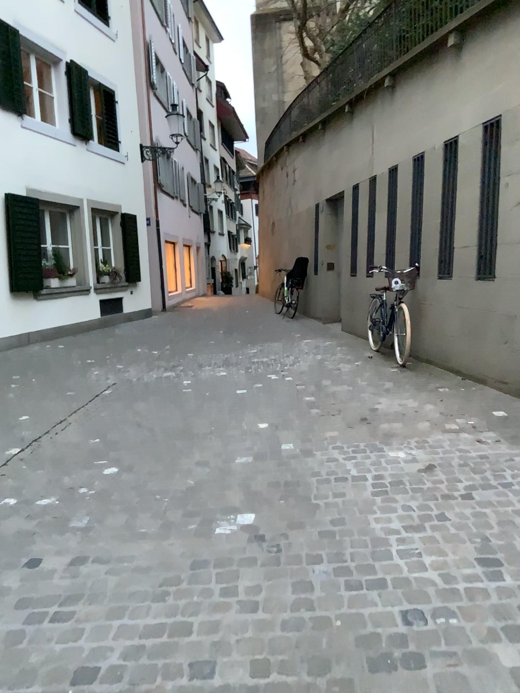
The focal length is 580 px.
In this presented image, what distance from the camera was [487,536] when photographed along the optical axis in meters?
2.51

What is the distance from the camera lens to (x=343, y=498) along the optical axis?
3.02 metres

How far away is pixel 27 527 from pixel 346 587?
167cm

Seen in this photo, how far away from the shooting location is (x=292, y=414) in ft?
15.2

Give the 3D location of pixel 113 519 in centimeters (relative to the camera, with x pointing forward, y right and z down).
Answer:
(294, -74, 92)

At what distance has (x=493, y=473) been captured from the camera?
124 inches

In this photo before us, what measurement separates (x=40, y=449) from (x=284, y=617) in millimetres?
2676

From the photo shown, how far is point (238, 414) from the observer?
4.76m

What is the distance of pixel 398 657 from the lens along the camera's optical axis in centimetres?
183

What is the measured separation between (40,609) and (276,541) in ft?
3.31

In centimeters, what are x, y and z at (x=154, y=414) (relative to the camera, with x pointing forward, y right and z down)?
(492, -89, 64)

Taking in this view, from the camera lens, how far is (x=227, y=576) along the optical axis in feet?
7.71

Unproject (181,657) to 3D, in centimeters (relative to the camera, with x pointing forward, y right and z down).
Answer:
(190, -26, 105)

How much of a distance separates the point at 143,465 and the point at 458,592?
7.12 ft

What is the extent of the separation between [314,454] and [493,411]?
4.79ft

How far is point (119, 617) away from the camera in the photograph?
83.9 inches

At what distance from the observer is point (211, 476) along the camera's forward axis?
3453 millimetres
